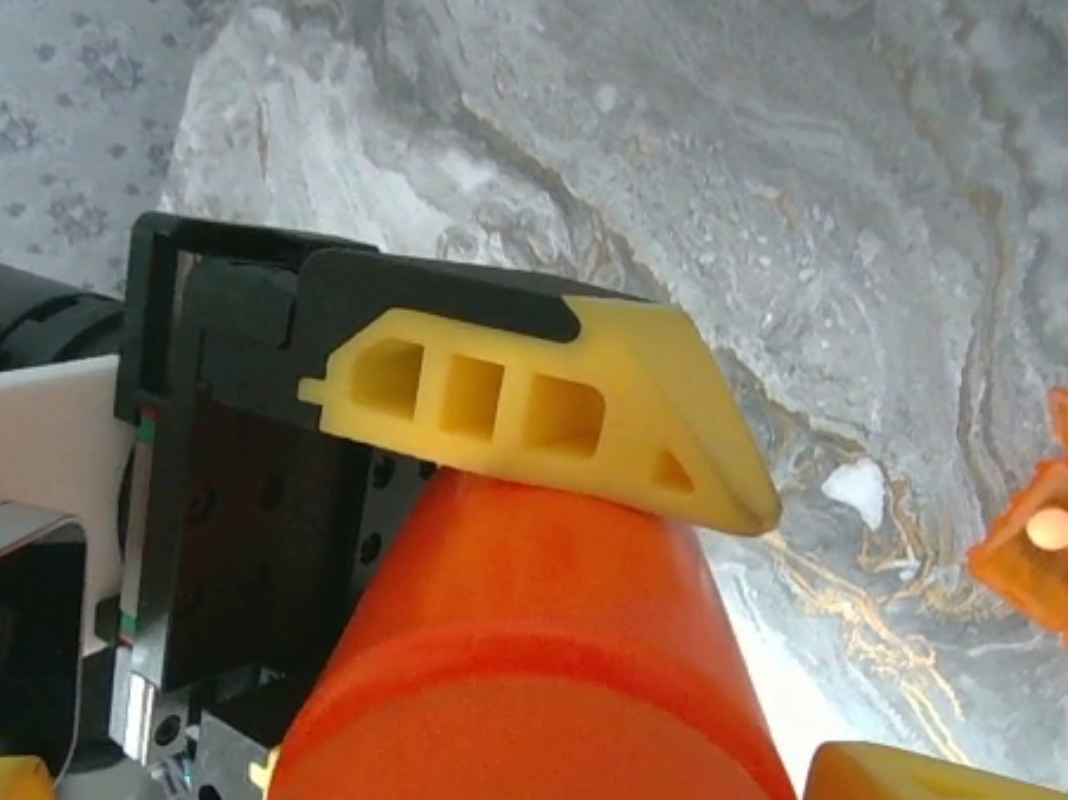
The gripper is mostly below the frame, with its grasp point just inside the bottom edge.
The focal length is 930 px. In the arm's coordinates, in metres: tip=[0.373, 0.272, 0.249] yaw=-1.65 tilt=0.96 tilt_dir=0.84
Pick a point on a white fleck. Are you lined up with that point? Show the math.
White fleck: at (856, 484)
Going straight down, the gripper lands at: (1056, 613)
Gap right in the picture ≈ -0.057 m
Gap up in the picture ≈ 0.036 m
Picture right, in the arm's axes = (cos(yaw), sin(yaw)) = (cos(-1.65), sin(-1.65)) = (-0.079, -0.997)
Picture up, in the arm's axes = (-sin(yaw), cos(yaw)) = (0.997, -0.079)
Move = gap right × picture right + gap up × picture up = -0.057 × (-0.079, -0.997) + 0.036 × (0.997, -0.079) = (0.040, 0.054) m
Goal = tip + move = (0.373, 0.272) + (0.040, 0.054) = (0.413, 0.326) m
Distance to move = √(0.040² + 0.054²) = 0.067 m
Lined up (within 0.02 m)? 0.067 ≥ 0.02, so no
